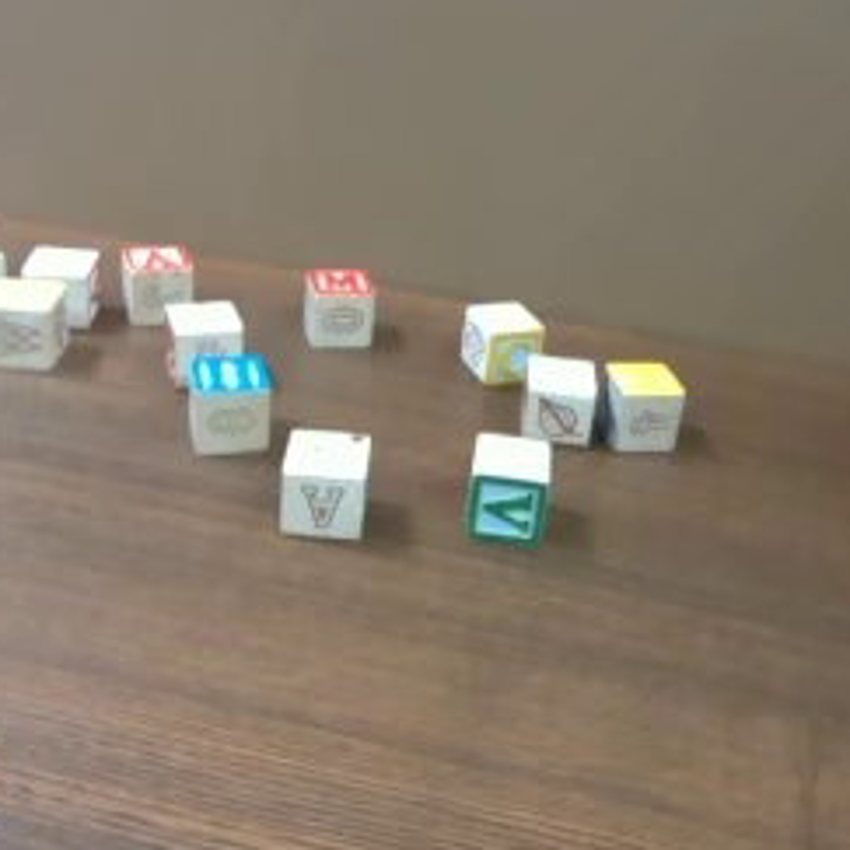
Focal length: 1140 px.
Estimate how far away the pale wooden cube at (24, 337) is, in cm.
51.8
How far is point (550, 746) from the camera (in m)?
0.35
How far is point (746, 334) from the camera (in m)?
0.64
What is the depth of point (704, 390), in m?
0.59
